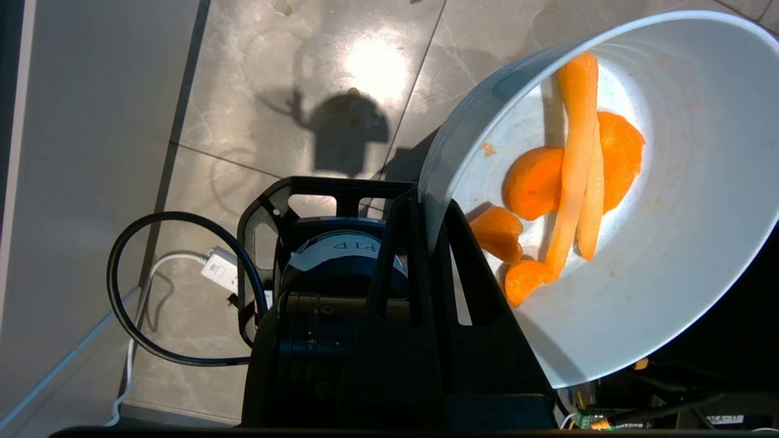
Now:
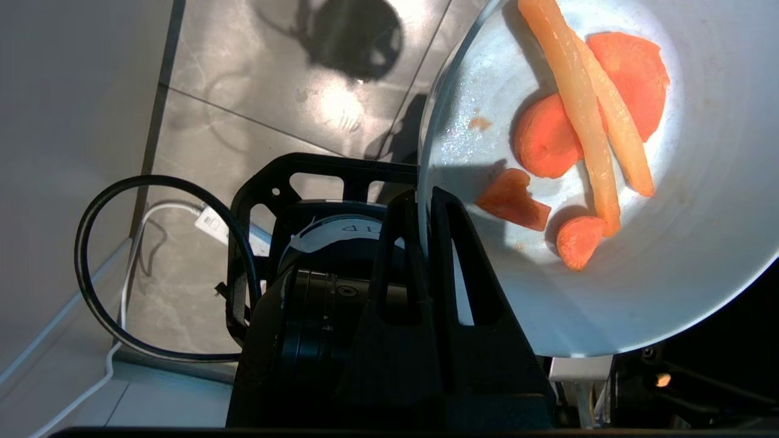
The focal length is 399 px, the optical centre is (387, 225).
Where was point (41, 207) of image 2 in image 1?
[63, 239]
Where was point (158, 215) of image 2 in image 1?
[165, 266]
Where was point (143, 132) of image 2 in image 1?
[155, 184]
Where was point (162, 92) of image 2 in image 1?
[173, 149]
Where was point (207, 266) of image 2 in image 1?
[213, 316]
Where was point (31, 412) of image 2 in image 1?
out of view
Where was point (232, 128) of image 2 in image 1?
[235, 178]
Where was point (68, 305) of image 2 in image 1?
[78, 347]
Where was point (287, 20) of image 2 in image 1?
[284, 79]
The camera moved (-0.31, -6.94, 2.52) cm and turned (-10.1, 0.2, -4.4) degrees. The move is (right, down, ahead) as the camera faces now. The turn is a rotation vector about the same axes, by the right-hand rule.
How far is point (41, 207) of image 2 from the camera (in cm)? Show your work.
Same point in image 1: (63, 239)
Lens distortion: small
Without the rotation = (63, 239) rotated by (10.1, -0.2, 4.4) degrees = (58, 143)
Disparity in y = 143 − 207 = -64 px
Pixels from centre = 143 − 225 = -82 px
Depth = (focal length × move down − pixels from centre × move ahead) / disparity = (399 × (-6.94) − (-82) × 2.52) / (-64) = (-2769.06 − (-206.64)) / (-64) = -2562.42 / (-64) = 40.0 cm
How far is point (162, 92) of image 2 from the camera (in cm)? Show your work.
Same point in image 1: (173, 149)
Lens distortion: small
Without the rotation = (173, 149) rotated by (10.1, -0.2, 4.4) degrees = (169, 55)
Disparity in y = 55 − 92 = -37 px
Pixels from centre = 55 − 225 = -170 px
Depth = (focal length × move down − pixels from centre × move ahead) / disparity = (399 × (-6.94) − (-170) × 2.52) / (-37) = (-2769.06 − (-428.4)) / (-37) = -2340.66 / (-37) = 63.3 cm
